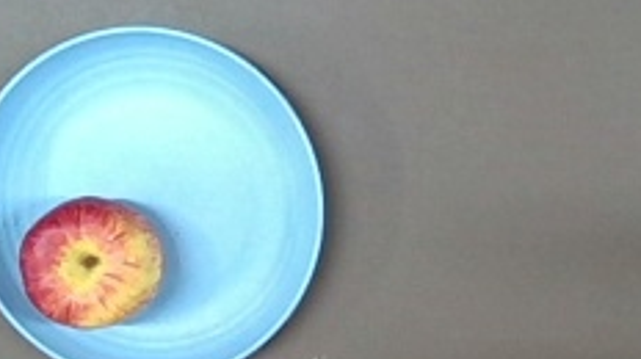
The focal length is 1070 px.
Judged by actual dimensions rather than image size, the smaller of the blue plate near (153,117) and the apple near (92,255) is the apple.
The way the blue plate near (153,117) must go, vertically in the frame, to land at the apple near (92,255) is down.
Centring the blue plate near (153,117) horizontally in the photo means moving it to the right.
